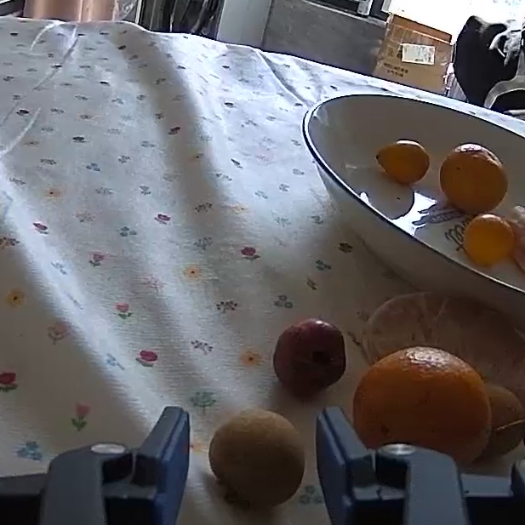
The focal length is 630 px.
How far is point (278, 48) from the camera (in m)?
2.83
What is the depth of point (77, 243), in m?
0.26
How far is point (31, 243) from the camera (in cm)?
23.2
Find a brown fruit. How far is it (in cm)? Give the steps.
Pixel: (255, 456)
Edges: (216, 481), (302, 438)
Size in the image = √((302 - 216)² + (481 - 438)²) = 96 px
Physical size ≈ 2.7 cm
Depth = focal length · physical size / size in the image = 630 · 2.7 / 96 = 17.7 cm
